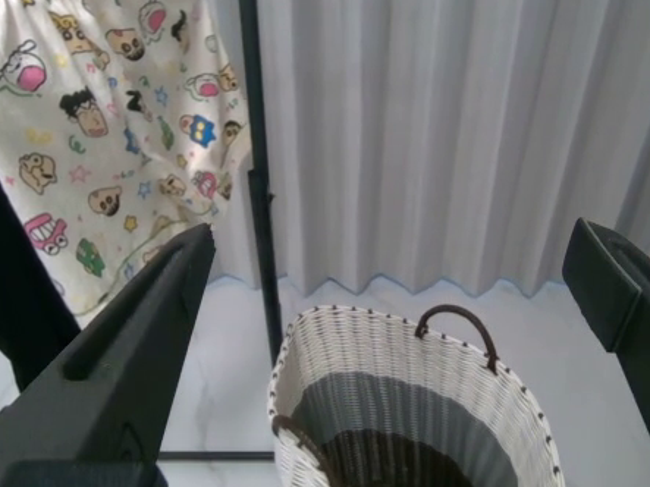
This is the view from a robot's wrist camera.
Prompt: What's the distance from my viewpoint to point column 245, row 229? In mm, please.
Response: 1542 millimeters.

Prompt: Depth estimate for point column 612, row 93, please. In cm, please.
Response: 124.7 centimeters.

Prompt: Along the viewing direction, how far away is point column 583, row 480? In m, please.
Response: 1.056 meters.

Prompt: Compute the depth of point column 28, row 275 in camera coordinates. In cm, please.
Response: 72.0 centimeters.

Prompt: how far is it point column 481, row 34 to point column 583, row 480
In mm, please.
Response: 1122 millimeters.

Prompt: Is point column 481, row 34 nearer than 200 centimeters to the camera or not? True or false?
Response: True.

